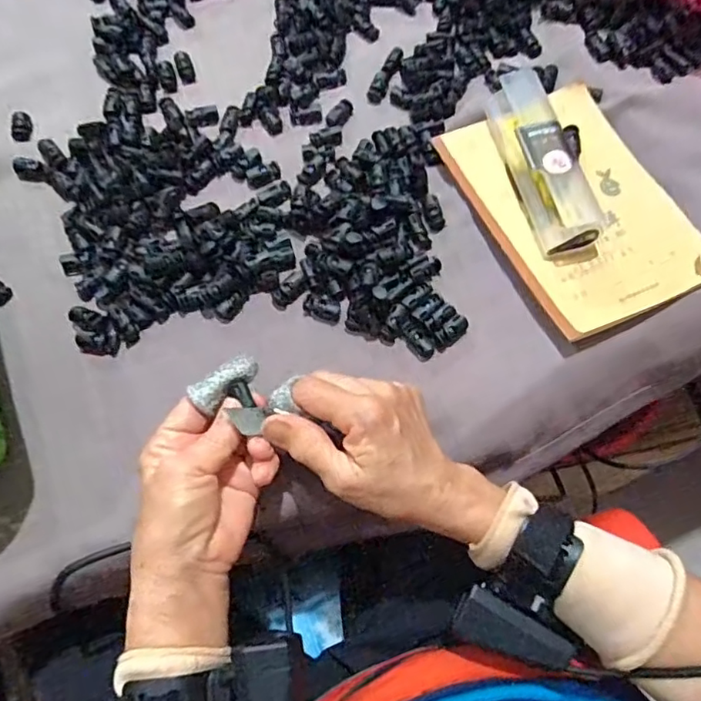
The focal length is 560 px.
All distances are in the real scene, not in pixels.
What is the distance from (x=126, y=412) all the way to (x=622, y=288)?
0.366 meters

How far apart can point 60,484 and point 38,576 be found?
0.057 metres

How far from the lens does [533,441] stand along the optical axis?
40.3 cm

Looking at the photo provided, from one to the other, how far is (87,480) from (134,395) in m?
0.063

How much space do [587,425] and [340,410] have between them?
225mm

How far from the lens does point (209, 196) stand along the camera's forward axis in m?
0.466

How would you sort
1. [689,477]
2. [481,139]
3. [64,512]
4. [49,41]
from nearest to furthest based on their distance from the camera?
[64,512], [481,139], [49,41], [689,477]

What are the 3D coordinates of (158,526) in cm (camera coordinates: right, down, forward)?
(-10.1, 9.5, 30.2)

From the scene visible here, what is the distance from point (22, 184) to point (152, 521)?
321 mm

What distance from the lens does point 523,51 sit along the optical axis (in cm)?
53.0

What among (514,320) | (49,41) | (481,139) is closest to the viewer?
(514,320)

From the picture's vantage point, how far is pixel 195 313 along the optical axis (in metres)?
0.420

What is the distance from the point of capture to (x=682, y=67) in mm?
492

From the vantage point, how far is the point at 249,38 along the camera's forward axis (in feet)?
1.801

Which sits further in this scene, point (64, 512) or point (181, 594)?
point (64, 512)

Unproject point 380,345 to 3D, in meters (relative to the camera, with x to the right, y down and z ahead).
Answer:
(0.023, -0.002, 0.410)

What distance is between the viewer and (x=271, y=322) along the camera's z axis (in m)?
0.421

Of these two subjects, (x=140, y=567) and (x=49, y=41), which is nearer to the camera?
(x=140, y=567)

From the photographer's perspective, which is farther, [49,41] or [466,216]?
[49,41]

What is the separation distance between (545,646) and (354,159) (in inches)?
14.98

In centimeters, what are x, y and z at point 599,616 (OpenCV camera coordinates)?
(14.3, 15.3, 30.2)

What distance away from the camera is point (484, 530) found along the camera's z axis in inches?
12.53

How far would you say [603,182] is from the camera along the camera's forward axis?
456 mm
